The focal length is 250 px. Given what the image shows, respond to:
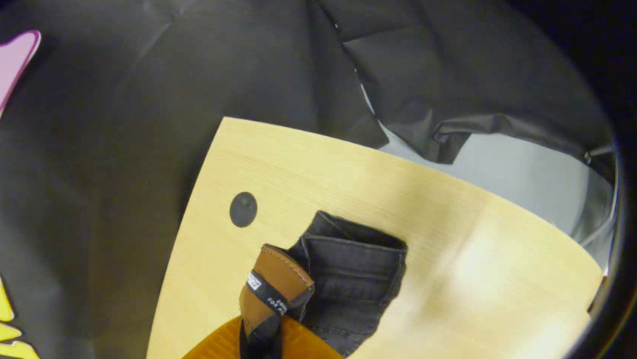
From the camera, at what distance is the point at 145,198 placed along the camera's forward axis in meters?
0.330

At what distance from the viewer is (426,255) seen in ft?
0.735

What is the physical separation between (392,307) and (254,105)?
438 millimetres

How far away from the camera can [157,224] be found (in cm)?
36.5

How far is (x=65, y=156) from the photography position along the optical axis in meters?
0.190

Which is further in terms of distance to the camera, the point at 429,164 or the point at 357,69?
the point at 429,164

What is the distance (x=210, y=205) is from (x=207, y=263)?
0.115 meters

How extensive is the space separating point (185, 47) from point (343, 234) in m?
0.389

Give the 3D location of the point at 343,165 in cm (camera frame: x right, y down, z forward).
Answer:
(3.2, -1.9, 29.7)

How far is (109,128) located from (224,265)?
0.996 ft

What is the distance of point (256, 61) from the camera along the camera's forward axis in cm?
40.0

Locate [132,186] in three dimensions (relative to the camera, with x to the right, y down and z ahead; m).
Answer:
(-0.291, 0.001, 0.303)

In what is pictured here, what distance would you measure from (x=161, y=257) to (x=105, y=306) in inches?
7.38

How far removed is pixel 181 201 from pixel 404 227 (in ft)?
1.257

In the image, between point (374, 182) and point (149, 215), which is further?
point (149, 215)

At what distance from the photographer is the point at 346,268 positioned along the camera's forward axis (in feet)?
0.796

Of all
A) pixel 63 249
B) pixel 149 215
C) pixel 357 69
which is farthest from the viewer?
pixel 357 69

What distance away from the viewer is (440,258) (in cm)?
21.6

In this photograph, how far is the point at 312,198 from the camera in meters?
0.303

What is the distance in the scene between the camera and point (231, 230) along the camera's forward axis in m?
0.351

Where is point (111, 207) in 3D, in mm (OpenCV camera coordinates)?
(-321, 38, 276)

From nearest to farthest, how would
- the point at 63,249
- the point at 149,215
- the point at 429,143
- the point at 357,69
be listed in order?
the point at 63,249, the point at 149,215, the point at 357,69, the point at 429,143

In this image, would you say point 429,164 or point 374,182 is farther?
point 429,164
